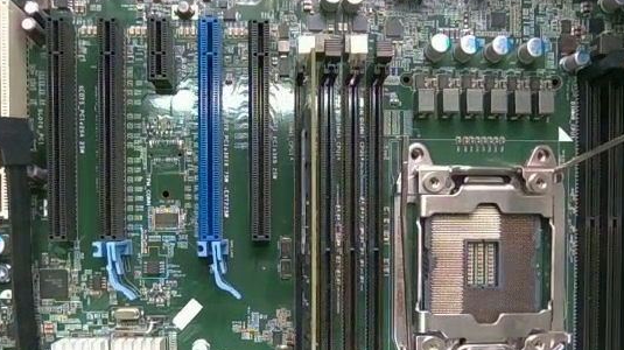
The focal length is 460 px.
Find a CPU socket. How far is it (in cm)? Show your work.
Location: (481, 260)
Edges: (393, 264), (563, 259)
Size in pixels = √((563 − 393)² + (264 − 259)²) = 170 px
Actual size ≈ 7.6 cm
Distance = focal length × actual size / size in pixels = 460 × 7.6 / 170 = 20.6 cm
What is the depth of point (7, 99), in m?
0.178
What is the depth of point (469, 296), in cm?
19.8
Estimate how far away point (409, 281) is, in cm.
19.8
